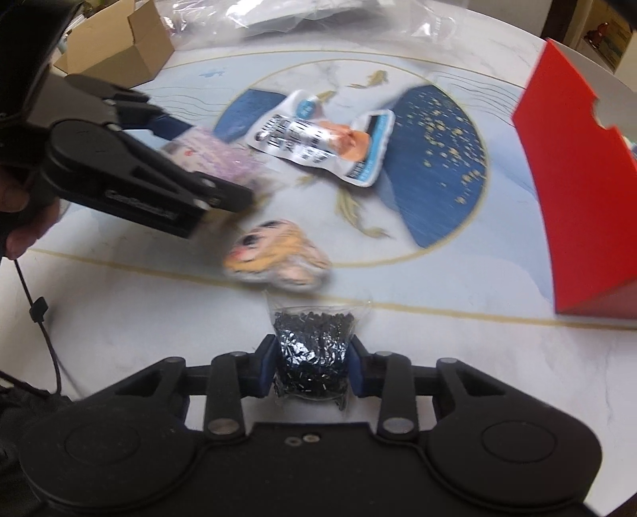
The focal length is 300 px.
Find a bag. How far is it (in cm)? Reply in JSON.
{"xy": [279, 255], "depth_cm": 16.0}
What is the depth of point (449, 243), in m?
0.188
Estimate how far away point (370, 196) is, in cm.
20.0
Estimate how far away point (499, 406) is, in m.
0.058
